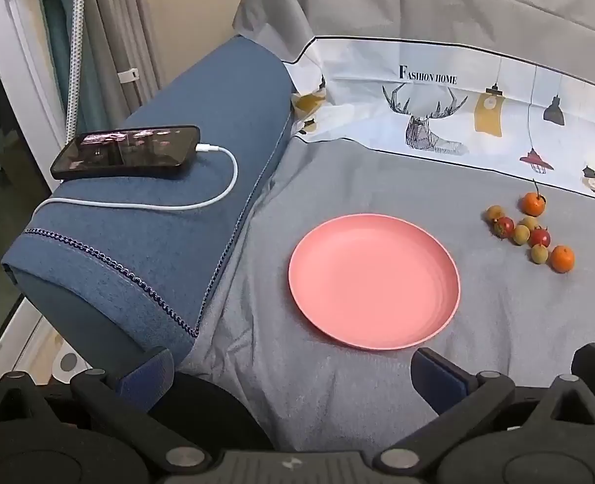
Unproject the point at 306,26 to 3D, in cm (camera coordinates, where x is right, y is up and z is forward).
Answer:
(1.8, 41.9, 62.5)

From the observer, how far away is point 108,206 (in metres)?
0.298

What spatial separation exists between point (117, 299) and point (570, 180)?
0.759 m

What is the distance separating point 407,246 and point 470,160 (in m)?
0.284

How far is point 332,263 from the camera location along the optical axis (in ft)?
1.439

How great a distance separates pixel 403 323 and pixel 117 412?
35.0cm

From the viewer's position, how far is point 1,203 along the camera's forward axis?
119.5cm

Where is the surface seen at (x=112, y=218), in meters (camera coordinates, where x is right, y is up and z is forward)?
(-0.163, 0.023, 0.294)

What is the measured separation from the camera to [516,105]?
64.3 centimetres

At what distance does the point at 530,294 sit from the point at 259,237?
0.360 metres

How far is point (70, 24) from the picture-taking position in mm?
581

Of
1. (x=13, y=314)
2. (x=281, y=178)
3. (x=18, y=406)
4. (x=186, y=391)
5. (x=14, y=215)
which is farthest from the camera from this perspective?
(x=14, y=215)

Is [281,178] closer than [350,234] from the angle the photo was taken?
No

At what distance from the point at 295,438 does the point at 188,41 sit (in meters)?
1.043

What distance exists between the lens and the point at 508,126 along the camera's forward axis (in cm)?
65.3

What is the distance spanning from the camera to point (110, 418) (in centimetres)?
6.7

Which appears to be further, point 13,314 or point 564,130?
point 13,314

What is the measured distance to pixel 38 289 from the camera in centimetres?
26.2

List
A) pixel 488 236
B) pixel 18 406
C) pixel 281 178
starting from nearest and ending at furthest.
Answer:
1. pixel 18 406
2. pixel 488 236
3. pixel 281 178

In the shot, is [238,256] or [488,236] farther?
[488,236]

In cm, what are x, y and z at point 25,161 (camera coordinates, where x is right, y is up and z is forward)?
(-84.0, 26.3, 88.8)

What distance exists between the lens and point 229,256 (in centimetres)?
43.6

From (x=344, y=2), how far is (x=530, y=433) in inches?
29.70
